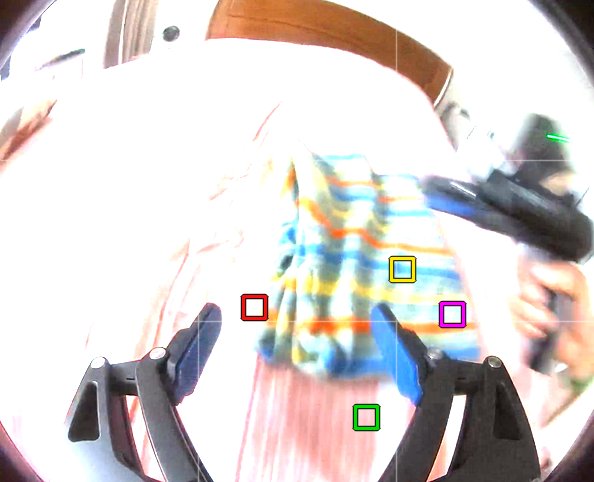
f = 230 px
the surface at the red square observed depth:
0.153 m
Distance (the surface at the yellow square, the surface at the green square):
0.139 m
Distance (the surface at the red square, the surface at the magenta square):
0.191 m
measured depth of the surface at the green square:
0.124 m
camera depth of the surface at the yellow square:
0.206 m
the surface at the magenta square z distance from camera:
0.183 m
